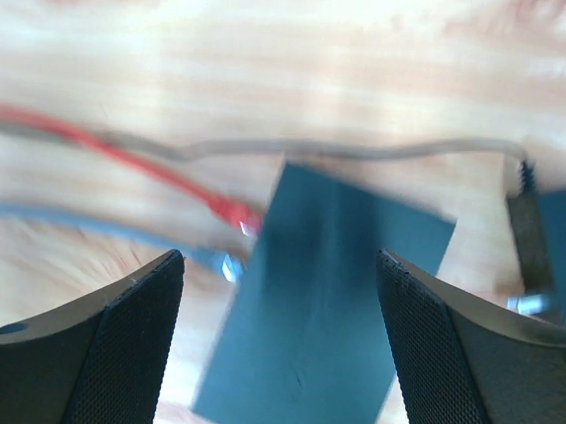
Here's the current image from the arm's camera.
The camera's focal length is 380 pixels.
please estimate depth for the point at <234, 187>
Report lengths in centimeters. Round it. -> 24
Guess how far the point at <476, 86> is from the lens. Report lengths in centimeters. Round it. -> 23
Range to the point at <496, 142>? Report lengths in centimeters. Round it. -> 22
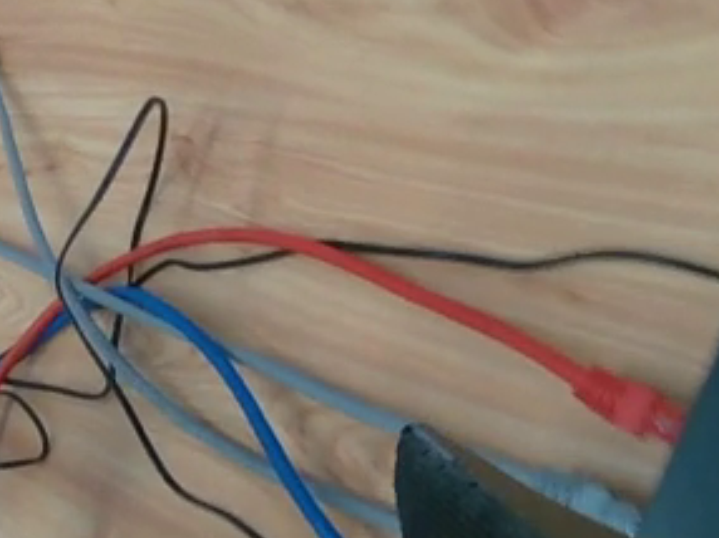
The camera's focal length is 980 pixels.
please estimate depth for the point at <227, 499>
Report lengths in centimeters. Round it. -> 36
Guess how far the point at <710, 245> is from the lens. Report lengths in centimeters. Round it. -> 30
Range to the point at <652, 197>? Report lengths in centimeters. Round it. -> 31
